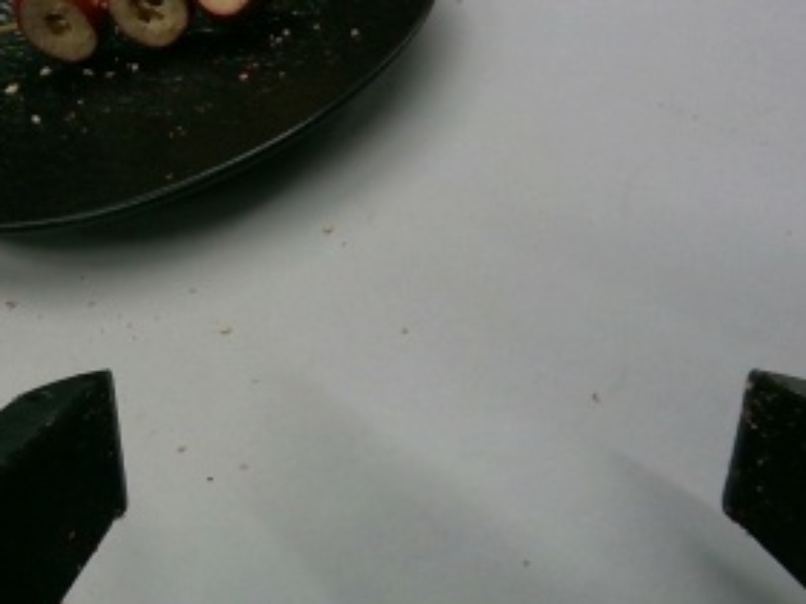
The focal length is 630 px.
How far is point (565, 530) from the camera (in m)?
0.111
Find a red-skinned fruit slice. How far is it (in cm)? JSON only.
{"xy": [67, 44], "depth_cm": 22.2}
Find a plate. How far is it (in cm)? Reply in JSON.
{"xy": [12, 142], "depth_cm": 20.6}
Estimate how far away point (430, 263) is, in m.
0.154
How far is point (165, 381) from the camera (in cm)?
14.8
